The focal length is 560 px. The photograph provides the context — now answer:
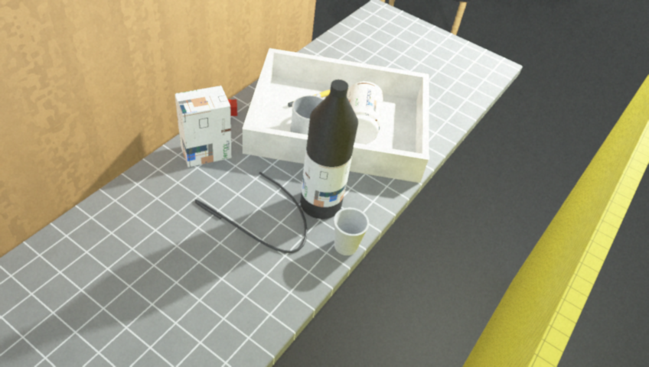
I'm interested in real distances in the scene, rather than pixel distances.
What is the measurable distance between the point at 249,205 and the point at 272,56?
42.7 centimetres

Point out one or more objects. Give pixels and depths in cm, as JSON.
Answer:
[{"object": "cup", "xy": [350, 225], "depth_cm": 109.7}, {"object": "bottle", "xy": [328, 153], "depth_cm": 100.3}, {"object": "box", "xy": [204, 125], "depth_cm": 113.3}]

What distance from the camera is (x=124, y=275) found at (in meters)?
1.010

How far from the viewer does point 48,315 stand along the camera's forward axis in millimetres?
945

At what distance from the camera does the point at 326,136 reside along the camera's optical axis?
0.975 meters

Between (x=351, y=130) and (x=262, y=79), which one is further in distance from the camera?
(x=262, y=79)

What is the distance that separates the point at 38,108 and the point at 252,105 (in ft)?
1.484

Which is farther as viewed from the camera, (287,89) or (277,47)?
(277,47)

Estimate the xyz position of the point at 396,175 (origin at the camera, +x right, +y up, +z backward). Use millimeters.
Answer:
(159, 18, -1235)

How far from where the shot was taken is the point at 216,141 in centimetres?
117.7

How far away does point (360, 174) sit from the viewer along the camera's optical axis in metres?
1.240

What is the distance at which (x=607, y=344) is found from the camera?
1.982 m

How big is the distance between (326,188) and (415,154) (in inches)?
9.22

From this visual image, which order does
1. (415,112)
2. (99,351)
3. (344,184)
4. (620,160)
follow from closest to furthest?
(620,160) < (99,351) < (344,184) < (415,112)

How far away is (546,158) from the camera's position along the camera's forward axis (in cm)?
260.0

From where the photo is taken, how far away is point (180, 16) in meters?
1.407

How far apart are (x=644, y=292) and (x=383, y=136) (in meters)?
1.461

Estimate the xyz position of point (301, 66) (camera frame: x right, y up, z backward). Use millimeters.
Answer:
(-57, 292, -1404)
